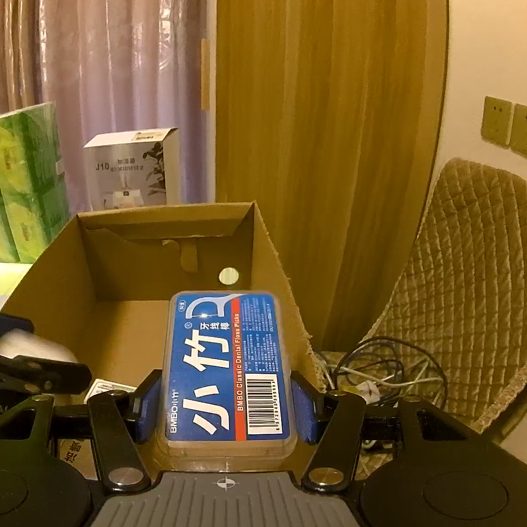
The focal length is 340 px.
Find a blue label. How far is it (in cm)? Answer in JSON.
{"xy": [225, 393], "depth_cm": 12.0}
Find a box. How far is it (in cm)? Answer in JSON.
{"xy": [133, 169], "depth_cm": 48.8}
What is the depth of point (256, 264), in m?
0.388
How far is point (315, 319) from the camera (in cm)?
88.5
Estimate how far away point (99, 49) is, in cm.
108.5
